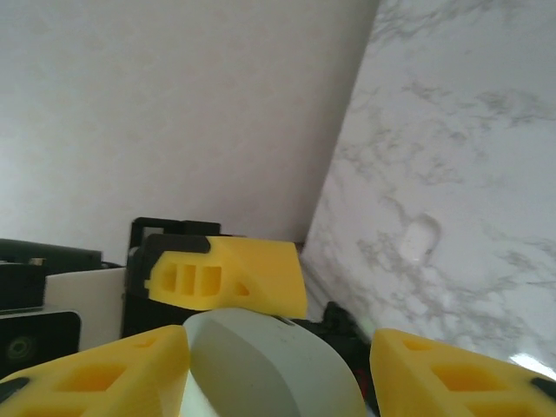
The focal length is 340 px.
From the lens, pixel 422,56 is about 20.0 inches away.
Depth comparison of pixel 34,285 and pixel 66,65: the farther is pixel 66,65.
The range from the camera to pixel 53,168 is 22.5 inches.
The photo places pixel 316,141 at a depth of 29.5 inches.
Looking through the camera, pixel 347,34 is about 27.2 inches away.
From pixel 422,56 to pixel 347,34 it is 9.3 inches.
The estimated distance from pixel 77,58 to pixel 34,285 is 20.9 inches.
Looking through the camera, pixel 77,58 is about 20.9 inches away.
